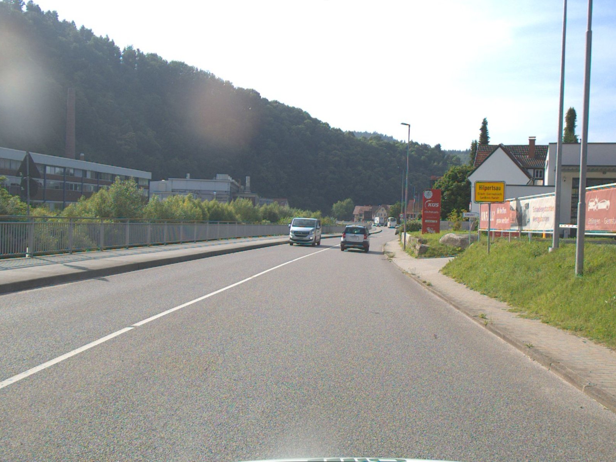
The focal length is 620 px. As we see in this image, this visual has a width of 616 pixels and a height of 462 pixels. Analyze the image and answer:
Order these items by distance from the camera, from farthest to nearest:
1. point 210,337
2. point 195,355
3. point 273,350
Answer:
point 210,337 → point 273,350 → point 195,355

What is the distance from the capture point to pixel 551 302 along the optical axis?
431 inches

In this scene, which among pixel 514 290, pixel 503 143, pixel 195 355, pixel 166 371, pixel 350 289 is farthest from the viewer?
pixel 503 143

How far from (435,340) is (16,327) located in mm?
5444

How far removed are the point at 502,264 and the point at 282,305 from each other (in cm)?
732

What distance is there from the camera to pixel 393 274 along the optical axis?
65.7 feet

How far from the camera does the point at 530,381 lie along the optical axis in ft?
20.1

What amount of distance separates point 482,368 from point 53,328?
5.44m

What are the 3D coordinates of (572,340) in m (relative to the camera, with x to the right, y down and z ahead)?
(3.49, 1.37, 8.11)

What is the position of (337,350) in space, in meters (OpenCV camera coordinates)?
(0.34, 1.34, 7.34)

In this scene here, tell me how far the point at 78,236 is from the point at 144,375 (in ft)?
57.0

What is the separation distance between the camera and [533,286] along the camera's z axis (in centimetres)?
1244

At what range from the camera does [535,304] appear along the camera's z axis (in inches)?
447

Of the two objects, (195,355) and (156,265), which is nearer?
(195,355)

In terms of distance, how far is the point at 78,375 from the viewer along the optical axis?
5802 mm

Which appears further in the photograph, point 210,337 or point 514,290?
point 514,290

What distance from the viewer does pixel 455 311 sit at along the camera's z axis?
11309 millimetres

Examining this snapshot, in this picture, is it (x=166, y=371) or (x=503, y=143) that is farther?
(x=503, y=143)

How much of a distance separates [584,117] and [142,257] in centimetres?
1384

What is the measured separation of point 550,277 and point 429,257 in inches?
675

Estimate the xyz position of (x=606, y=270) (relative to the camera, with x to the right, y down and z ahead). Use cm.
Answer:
(514, 64, 1057)

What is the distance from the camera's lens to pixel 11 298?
1096 centimetres

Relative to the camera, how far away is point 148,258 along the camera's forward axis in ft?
67.2
